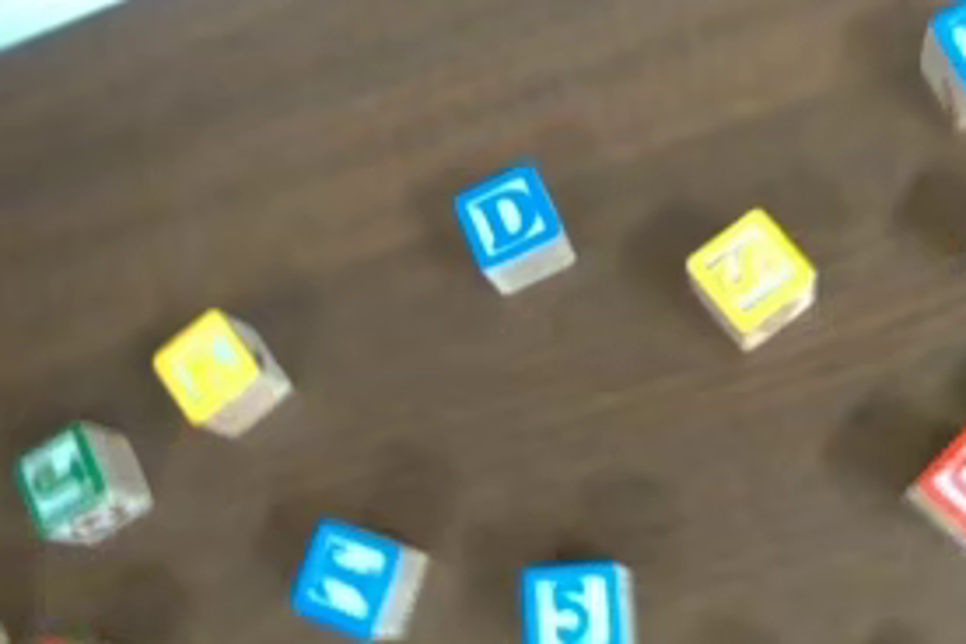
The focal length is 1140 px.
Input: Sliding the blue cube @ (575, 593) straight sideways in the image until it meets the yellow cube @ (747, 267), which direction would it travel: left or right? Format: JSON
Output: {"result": "right"}
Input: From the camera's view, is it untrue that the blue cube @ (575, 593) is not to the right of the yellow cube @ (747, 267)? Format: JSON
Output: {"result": "no"}
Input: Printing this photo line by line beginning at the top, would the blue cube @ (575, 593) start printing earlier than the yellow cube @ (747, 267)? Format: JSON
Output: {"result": "no"}
